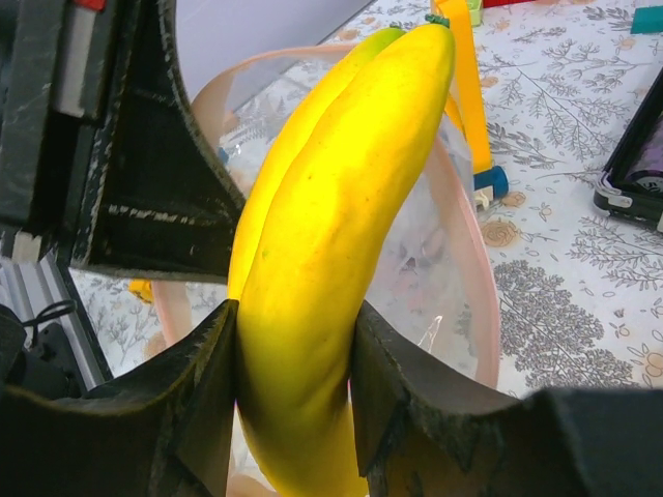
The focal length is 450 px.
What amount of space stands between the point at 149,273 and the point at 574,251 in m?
0.327

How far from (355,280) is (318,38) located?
29.71 inches

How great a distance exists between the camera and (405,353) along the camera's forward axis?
96 mm

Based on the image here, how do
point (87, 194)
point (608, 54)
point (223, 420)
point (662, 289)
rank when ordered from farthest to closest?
point (608, 54) > point (662, 289) > point (87, 194) > point (223, 420)

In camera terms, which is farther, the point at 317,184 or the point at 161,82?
the point at 161,82

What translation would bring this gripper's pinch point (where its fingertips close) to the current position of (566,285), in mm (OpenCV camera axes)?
(188, 8, 201)

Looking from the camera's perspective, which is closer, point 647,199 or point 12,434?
point 12,434

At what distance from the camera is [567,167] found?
411 mm

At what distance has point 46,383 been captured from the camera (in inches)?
15.56

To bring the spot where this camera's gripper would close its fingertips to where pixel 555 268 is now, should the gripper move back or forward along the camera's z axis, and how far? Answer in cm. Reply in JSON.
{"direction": "forward", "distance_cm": 21.0}

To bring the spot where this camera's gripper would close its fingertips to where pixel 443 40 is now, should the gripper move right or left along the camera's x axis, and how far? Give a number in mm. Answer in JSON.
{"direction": "right", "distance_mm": 43}

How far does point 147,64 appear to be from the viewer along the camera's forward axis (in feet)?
0.448

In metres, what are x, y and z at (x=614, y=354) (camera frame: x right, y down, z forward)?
(0.188, 0.071, 0.312)

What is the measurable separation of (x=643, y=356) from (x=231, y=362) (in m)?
0.301

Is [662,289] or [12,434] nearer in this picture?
[12,434]

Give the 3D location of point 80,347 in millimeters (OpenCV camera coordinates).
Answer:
(-272, 107, 461)

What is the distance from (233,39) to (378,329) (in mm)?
682

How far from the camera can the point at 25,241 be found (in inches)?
4.74

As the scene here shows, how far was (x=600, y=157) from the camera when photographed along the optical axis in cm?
40.6

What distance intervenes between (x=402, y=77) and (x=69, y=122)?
0.096 m

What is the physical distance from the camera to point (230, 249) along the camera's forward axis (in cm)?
17.3

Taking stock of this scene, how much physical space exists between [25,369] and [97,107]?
0.366 metres

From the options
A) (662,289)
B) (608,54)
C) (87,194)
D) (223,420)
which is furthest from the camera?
(608,54)

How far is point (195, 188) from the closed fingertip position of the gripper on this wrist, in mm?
57

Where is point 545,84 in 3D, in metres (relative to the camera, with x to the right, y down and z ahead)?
(0.219, -0.169, 0.479)

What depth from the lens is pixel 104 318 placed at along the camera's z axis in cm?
48.2

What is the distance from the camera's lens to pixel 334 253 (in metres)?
0.111
